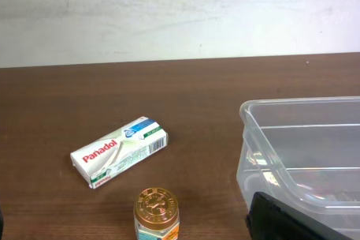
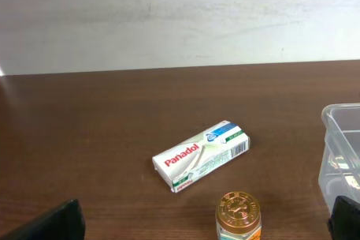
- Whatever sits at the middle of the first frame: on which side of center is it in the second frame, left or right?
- Right.
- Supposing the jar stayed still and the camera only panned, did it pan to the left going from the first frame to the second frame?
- Yes.
